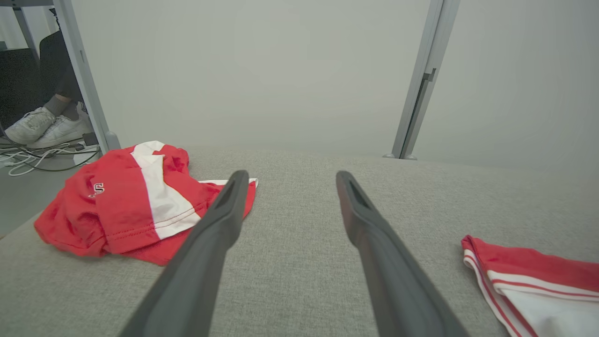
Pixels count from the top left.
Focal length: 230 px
**Question:** What is the depth value of pixel 58,64 (millimeters)? Tell me briefly.
**Answer:** Pixel 58,64 appears at a camera distance of 1148 mm.

**Question:** What is the depth value of pixel 441,18 (millimeters)? Tell me briefly.
**Answer:** Pixel 441,18 appears at a camera distance of 552 mm.

**Question:** What is the depth value of pixel 497,14 (millimeters)? Tell me briefly.
**Answer:** Pixel 497,14 appears at a camera distance of 532 mm.

**Question:** What is the depth value of pixel 530,234 (millimeters)? Tell me briefly.
**Answer:** Pixel 530,234 appears at a camera distance of 254 mm.

**Question:** What is the depth value of pixel 330,259 (millimeters)? Tell me briefly.
**Answer:** Pixel 330,259 appears at a camera distance of 220 mm.

